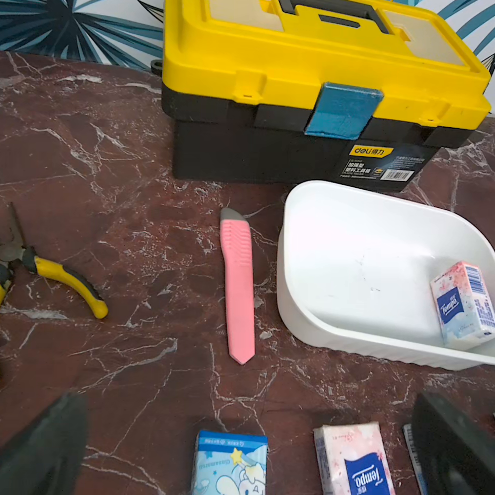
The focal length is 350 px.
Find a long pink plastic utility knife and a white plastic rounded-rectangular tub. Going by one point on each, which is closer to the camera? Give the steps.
Long pink plastic utility knife: at (236, 284), depth: about 34.8 cm
White plastic rounded-rectangular tub: at (369, 247), depth: about 42.6 cm
Depths: 34.8 < 42.6
Answer: long pink plastic utility knife
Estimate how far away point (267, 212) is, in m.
0.426
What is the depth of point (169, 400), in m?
0.286
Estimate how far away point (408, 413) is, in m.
0.327
